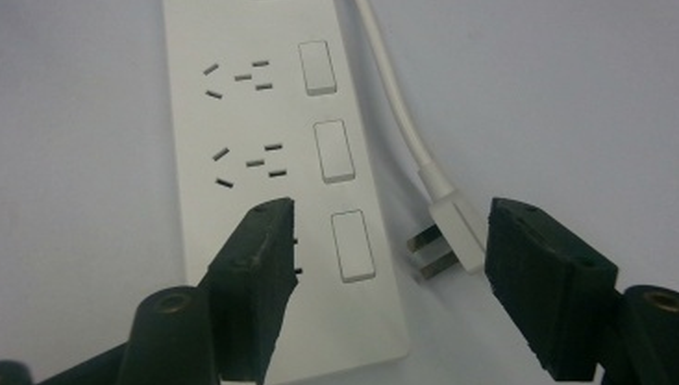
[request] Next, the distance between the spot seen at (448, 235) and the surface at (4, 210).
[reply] 207 millimeters
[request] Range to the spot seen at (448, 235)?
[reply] 167 millimeters
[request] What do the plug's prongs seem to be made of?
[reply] They seem to be made of metal.
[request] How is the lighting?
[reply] Dim and a bit grainy.
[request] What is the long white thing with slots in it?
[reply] It is a power strip with sockets and switches.
